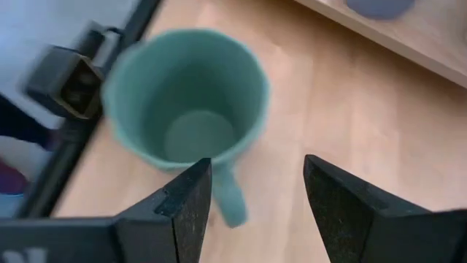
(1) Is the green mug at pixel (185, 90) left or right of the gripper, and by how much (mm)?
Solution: 48 mm to the left
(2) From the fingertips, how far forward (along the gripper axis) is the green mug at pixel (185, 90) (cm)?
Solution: ~9.2 cm
